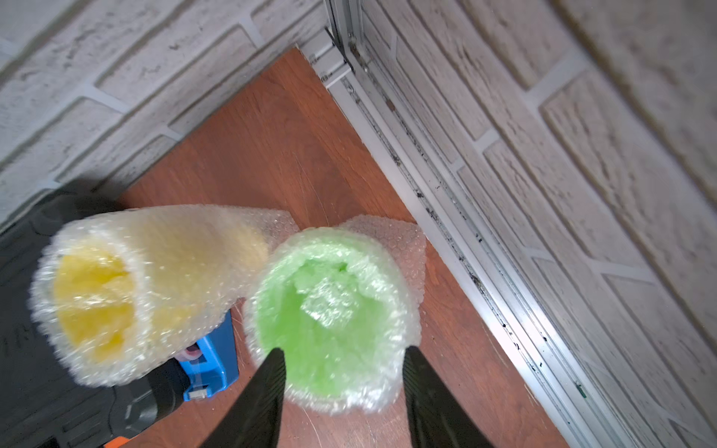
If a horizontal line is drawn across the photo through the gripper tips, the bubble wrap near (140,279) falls above it.
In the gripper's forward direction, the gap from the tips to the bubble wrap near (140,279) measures 6 centimetres.
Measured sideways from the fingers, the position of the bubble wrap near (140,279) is 13 centimetres to the left.
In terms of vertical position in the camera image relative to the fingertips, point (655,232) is further up.
